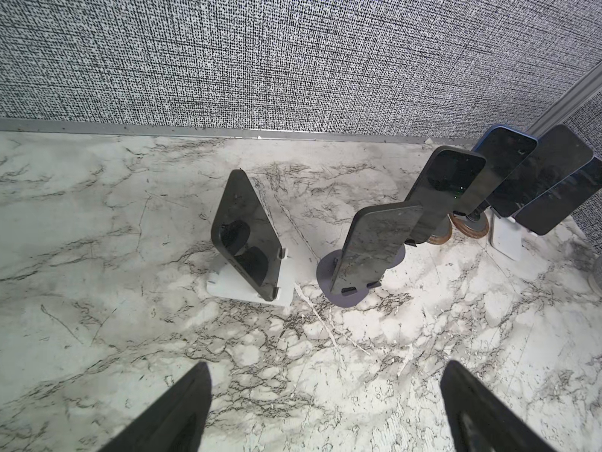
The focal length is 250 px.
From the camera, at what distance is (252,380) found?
11.67 inches

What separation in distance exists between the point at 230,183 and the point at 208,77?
11.83 inches

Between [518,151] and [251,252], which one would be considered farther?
[518,151]

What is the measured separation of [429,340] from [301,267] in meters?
0.217

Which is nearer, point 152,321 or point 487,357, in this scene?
point 152,321

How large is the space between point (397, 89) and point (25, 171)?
1.996ft

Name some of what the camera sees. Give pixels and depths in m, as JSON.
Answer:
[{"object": "bowl", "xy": [598, 280], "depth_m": 0.452}]

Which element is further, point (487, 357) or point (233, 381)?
point (487, 357)

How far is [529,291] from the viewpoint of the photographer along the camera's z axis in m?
0.439

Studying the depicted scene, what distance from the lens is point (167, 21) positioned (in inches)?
14.37

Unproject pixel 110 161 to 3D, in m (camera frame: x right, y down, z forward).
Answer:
(-0.274, -0.086, 0.397)

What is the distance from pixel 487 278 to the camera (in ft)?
1.422

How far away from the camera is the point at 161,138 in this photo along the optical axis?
43.6cm

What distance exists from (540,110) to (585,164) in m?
0.434

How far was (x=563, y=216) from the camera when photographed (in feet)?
1.408

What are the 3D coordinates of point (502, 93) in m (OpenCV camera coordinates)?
(0.489, -0.300, 0.573)

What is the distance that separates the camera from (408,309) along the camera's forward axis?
375 mm

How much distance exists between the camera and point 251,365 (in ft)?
0.998
